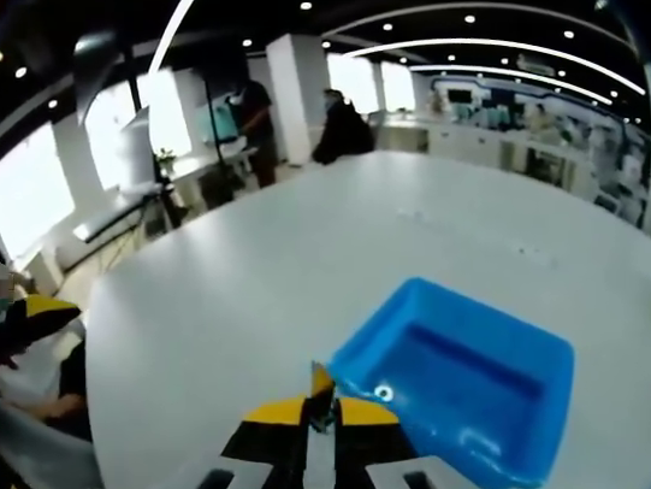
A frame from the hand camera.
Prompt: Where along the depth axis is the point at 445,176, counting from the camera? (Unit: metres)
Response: 0.666

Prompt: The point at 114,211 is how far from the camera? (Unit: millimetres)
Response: 523

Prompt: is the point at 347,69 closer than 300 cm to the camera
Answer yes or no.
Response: No

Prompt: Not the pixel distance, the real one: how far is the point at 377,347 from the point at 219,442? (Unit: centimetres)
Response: 15.9

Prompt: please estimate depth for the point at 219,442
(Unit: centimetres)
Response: 15.0

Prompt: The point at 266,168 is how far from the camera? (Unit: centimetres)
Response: 229.5

